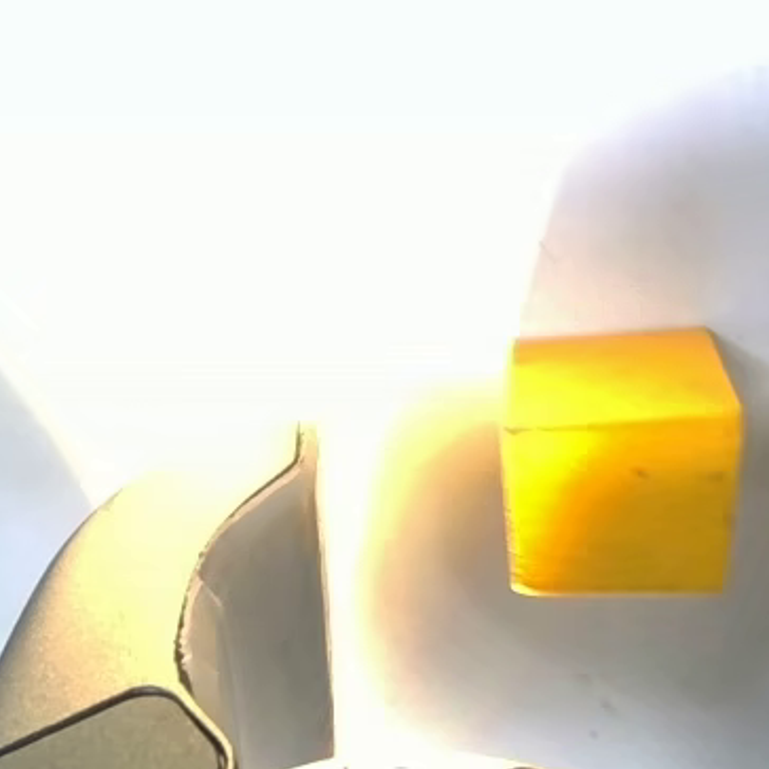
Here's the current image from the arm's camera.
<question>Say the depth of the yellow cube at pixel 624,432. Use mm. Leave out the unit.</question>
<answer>141</answer>
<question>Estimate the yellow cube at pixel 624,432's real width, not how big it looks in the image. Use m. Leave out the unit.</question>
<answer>0.039</answer>
